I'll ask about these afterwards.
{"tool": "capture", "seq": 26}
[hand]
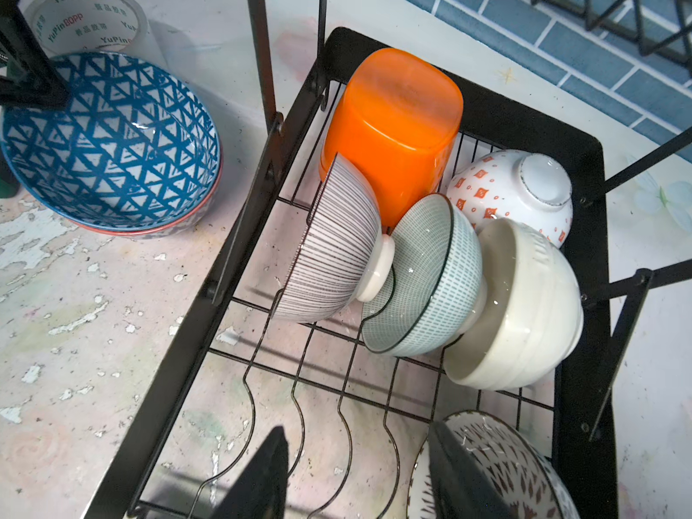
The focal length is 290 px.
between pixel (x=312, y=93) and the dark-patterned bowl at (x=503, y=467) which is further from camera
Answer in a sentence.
Pixel (x=312, y=93) is the farther one.
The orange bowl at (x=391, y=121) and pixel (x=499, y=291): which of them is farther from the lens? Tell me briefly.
Probably the orange bowl at (x=391, y=121).
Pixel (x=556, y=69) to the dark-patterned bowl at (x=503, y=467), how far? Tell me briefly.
Roughly 50.6 cm in a straight line.
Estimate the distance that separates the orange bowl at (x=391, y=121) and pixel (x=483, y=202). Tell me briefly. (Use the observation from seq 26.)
Looks like 10.4 cm.
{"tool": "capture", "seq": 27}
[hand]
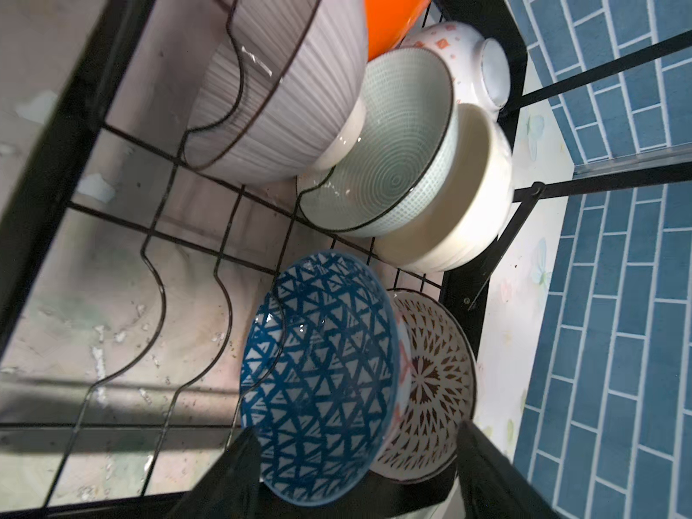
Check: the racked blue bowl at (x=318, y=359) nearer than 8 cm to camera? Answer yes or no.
no
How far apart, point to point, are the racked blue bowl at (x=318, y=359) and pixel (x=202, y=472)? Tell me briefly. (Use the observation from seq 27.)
Around 10.4 cm.
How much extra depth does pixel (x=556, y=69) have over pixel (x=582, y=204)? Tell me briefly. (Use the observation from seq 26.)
15.6 cm more distance.
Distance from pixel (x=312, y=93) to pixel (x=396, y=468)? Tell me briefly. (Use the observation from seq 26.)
roughly 30.4 cm
